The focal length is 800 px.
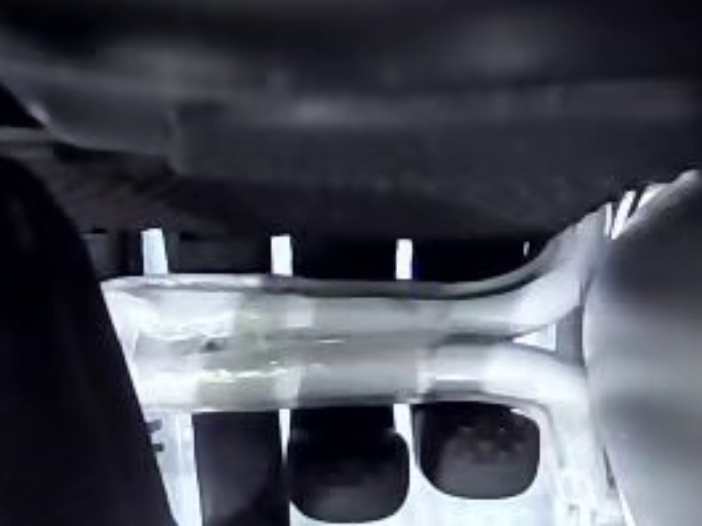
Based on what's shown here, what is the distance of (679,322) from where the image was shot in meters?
0.079

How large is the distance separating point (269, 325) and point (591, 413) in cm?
4.4

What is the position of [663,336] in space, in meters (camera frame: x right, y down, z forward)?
(0.032, 0.008, 0.081)

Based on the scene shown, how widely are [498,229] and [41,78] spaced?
0.039 metres

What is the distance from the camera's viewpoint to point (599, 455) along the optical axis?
112 millimetres

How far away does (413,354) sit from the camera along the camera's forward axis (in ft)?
0.331

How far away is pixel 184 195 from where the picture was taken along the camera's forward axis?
7.0cm

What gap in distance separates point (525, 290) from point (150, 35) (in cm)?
6.1

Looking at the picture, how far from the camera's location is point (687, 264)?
0.261 ft

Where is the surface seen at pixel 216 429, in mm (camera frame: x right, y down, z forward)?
(-18, 23, 109)

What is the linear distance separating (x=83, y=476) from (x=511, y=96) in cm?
4.7

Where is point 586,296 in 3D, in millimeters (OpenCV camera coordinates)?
(30, 4, 102)

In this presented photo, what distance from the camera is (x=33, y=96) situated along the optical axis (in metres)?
0.057

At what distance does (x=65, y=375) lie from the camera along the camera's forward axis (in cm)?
6.7

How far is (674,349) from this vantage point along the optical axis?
7.9 cm

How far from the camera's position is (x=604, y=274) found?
97 mm
